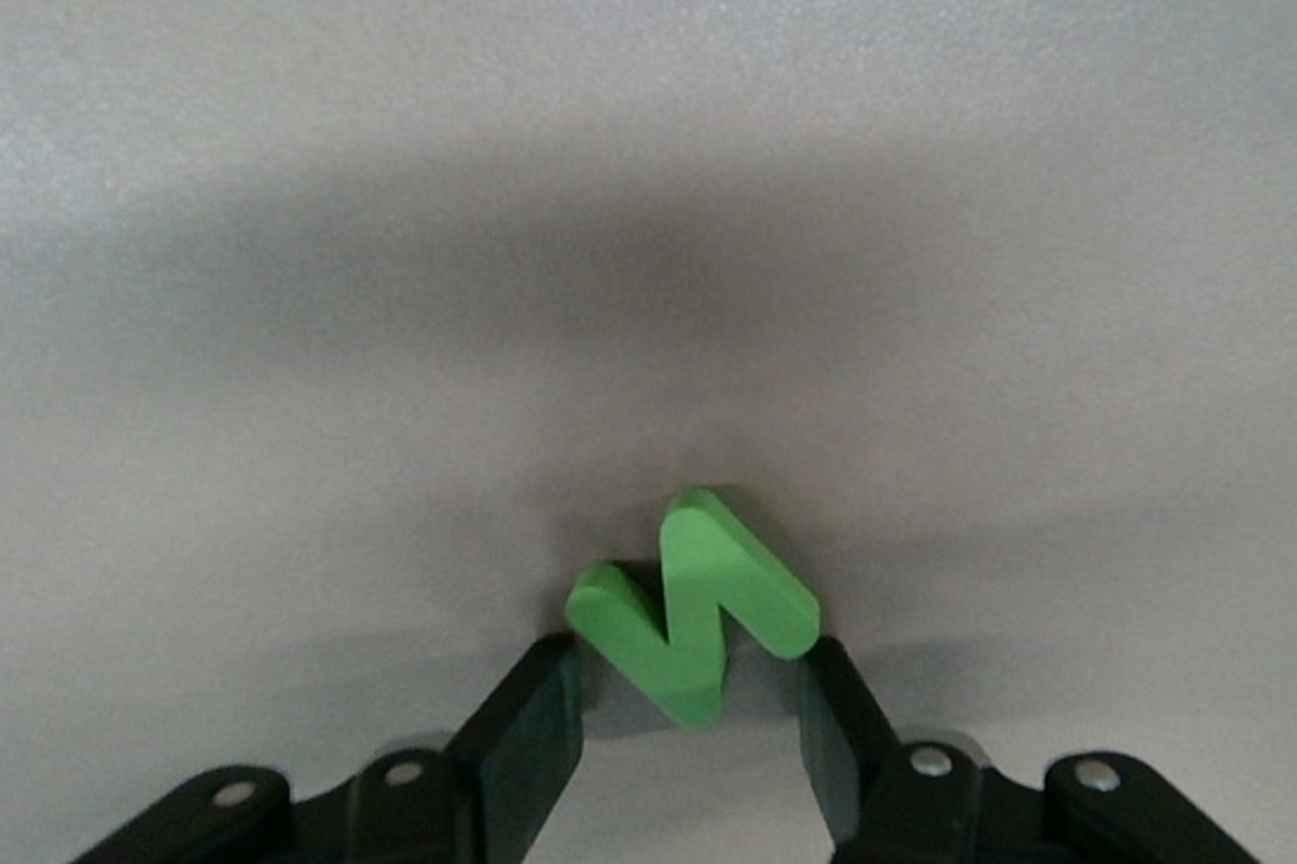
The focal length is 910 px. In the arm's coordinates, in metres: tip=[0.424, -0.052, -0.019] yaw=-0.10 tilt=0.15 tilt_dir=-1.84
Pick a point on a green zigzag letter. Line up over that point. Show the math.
Green zigzag letter: at (693, 613)
Where the gripper would land: (689, 676)
Gap right in the picture: about 0.003 m
Gap up in the picture: about 0.023 m
Picture right, in the arm's axes = (cos(yaw), sin(yaw)) = (cos(-0.10), sin(-0.10)) = (0.995, -0.100)
Picture up, in the arm's axes = (-sin(yaw), cos(yaw)) = (0.100, 0.995)
Move = gap right * picture right + gap up * picture up = 0.003 * (0.995, -0.100) + 0.023 * (0.100, 0.995) = (0.005, 0.023) m
Target = tip + move = (0.424, -0.052) + (0.005, 0.023) = (0.429, -0.029) m
Distance to move = sqrt(0.005^2 + 0.023^2) = 0.024 m
Already lined up (within 0.02 m)? 0.024 >= 0.02, so no
